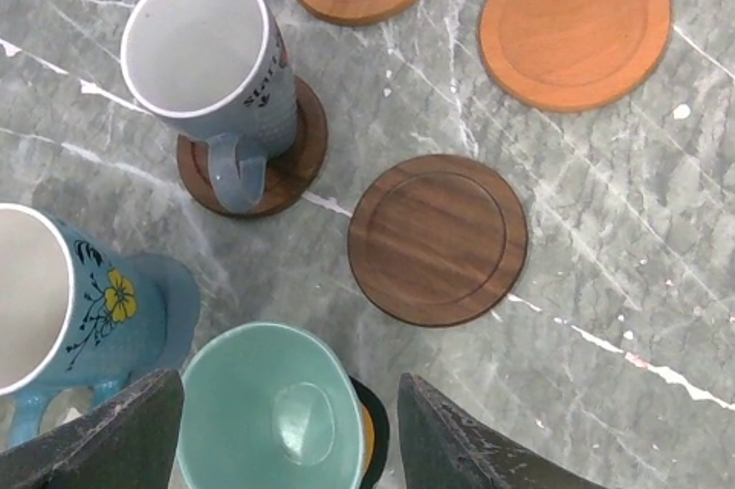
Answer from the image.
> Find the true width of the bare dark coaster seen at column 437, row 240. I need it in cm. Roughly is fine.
Around 9 cm.
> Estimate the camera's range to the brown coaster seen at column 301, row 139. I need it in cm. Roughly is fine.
Around 33 cm.
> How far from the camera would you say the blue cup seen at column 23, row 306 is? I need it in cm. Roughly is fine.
Around 30 cm.
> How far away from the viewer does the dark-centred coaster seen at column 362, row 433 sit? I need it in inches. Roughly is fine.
Around 10 in.
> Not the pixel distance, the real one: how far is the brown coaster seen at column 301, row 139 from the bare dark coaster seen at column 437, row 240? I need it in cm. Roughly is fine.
Around 9 cm.
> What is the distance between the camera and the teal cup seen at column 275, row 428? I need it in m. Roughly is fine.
Around 0.31 m.
